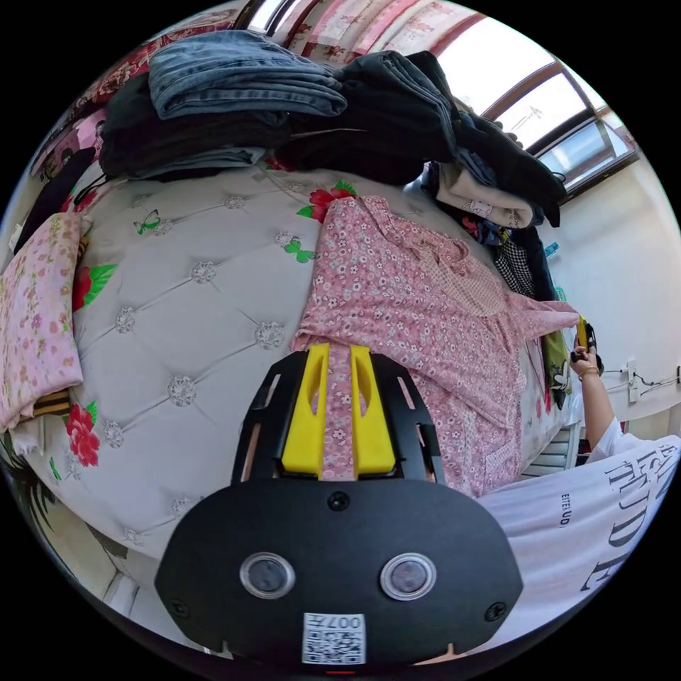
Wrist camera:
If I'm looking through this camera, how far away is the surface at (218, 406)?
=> 19.2 cm.
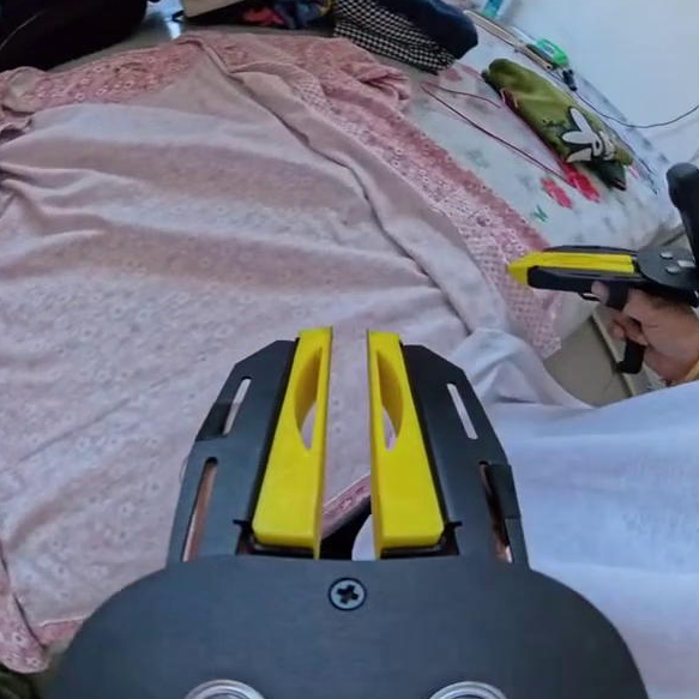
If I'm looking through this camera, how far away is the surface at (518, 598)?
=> 4.5 cm.
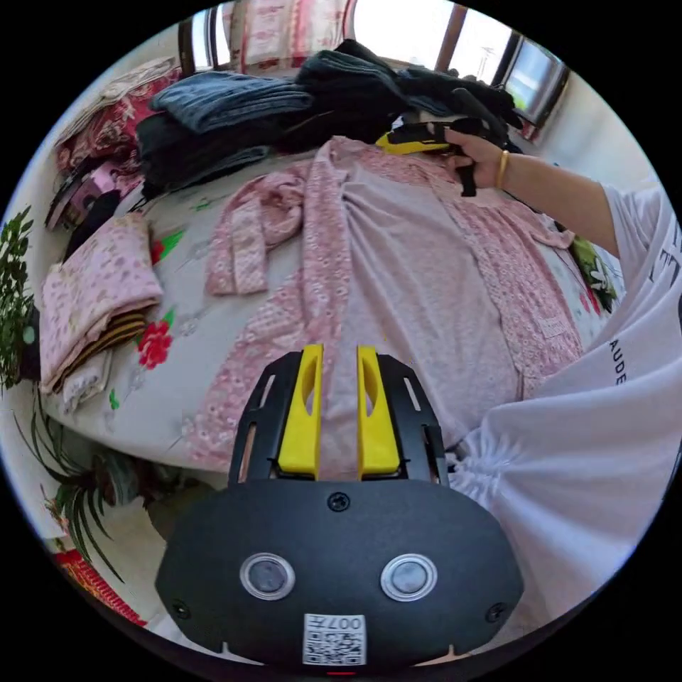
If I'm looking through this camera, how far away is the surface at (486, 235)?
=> 32.1 cm.
